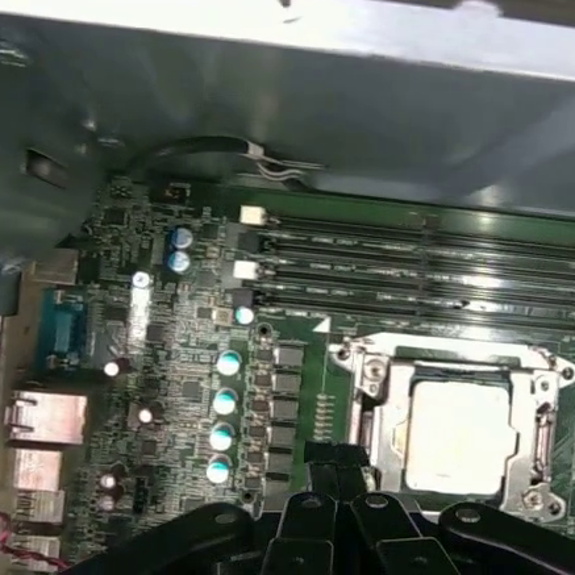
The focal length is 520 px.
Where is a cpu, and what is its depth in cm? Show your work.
Position in the image: (462, 433)
Endpoints: (457, 494), (466, 381)
Span in the image = √((466 − 457)² + (494 − 381)²) = 113 px
Real span ≈ 4.5 cm
Distance = focal length × real span ÷ span in the image = 520 × 4.5 ÷ 113 = 20.7 cm
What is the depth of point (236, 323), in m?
0.209
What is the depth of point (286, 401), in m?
0.204
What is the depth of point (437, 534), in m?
0.108
